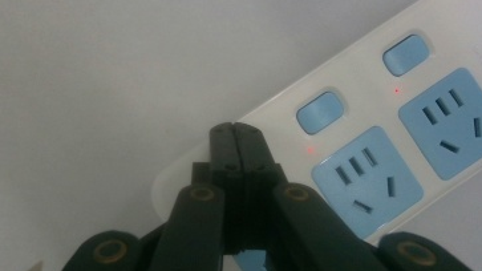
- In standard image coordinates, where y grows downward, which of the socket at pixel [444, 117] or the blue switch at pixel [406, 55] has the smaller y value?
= the blue switch
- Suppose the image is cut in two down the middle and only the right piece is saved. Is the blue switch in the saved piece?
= yes
